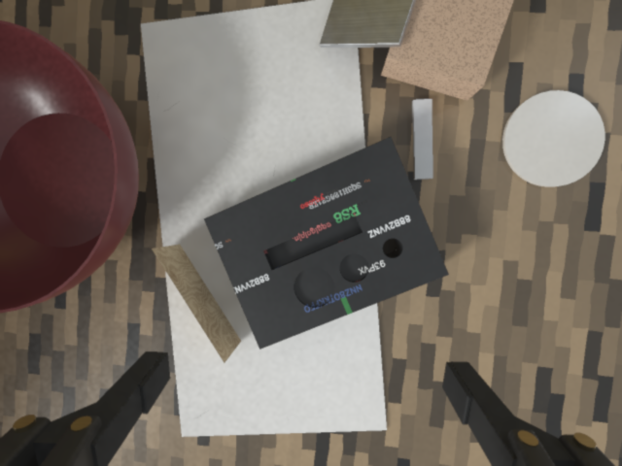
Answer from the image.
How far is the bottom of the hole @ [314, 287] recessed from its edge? 4mm.
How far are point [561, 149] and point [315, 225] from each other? 237mm.
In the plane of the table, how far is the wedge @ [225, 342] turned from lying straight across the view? 57 degrees.
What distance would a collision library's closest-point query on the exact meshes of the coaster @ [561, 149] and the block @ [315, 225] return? 99mm.
